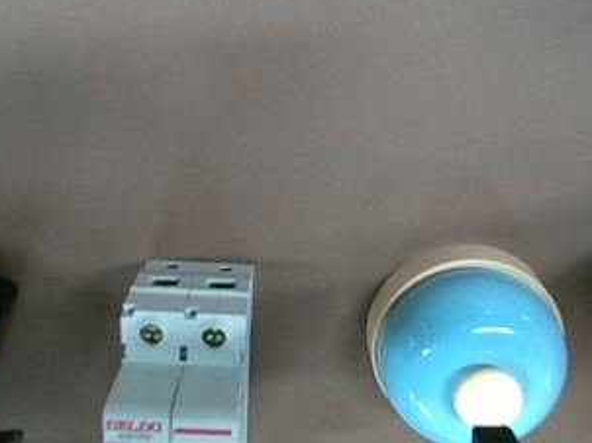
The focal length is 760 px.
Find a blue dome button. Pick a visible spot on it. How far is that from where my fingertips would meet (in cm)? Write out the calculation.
Where the fingertips would meet: pixel (248, 442), depth ≈ 16.4 cm
Blue dome button: pixel (469, 347), depth ≈ 22.1 cm
Ahead = object depth − fingertip depth = 22.1 − 16.4 = 5.7 cm
Right of the fingertips ≈ 6.1 cm
Down from the fingertips ≈ -0.7 cm
Distance = √(ahead² + right² + down²) = √(5.7² + 6.1² + (-0.7)²) = 8.4 cm
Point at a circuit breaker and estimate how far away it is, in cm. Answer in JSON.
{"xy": [177, 402], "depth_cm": 20.0}
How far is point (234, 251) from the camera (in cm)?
25.3
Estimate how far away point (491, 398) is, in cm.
22.0
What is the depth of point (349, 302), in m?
0.258
